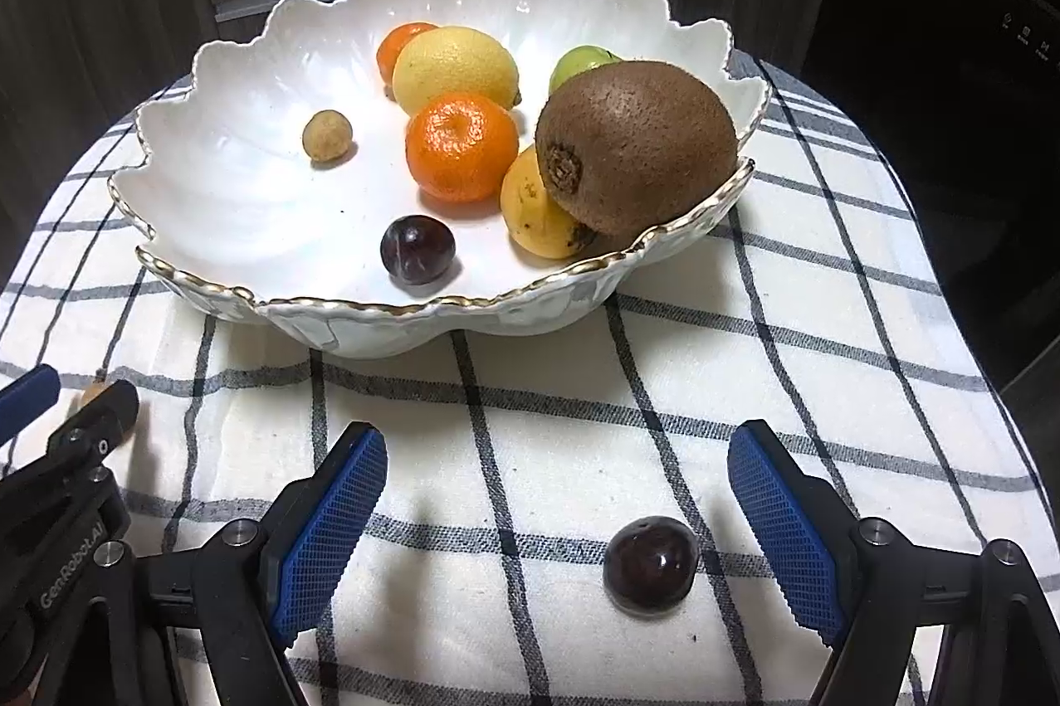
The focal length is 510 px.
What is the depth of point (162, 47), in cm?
65.9
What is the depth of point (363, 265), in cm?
19.8
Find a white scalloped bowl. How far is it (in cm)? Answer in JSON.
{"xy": [234, 181], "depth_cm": 21.6}
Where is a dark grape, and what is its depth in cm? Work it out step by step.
Pixel: (418, 250)
Edges: (383, 264), (452, 236)
Span in the image = √((452 − 383)² + (264 − 236)²) = 74 px
Physical span ≈ 2.8 cm
Distance from the camera = focal length × physical span ÷ span in the image = 510 × 2.8 ÷ 74 = 19.3 cm
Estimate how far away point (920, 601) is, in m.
0.05
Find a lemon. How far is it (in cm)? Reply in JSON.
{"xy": [456, 67], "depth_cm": 21.7}
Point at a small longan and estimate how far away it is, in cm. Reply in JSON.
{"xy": [327, 135], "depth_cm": 22.7}
